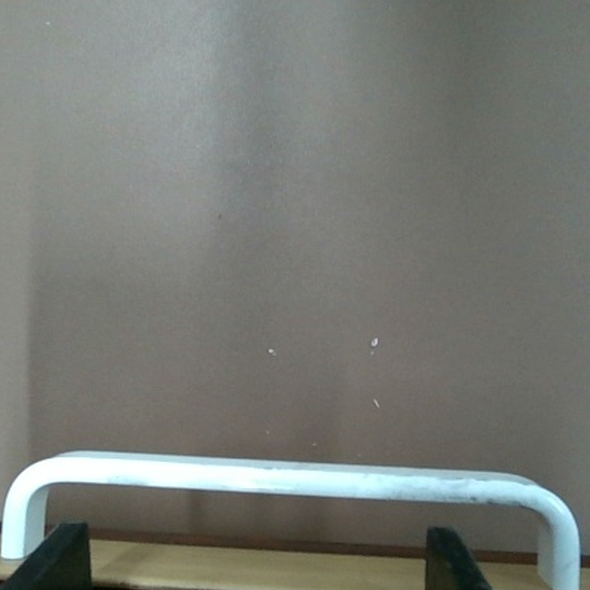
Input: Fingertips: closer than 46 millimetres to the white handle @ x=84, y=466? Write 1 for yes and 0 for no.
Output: 0
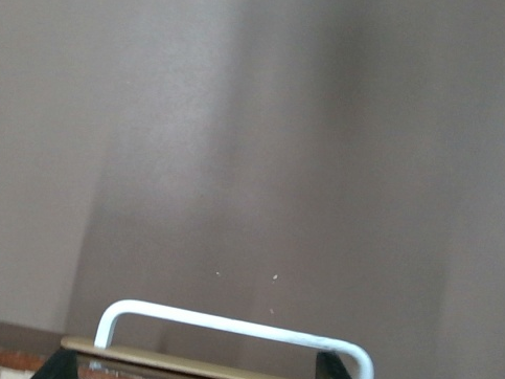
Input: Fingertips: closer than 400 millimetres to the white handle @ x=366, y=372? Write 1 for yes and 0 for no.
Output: 1
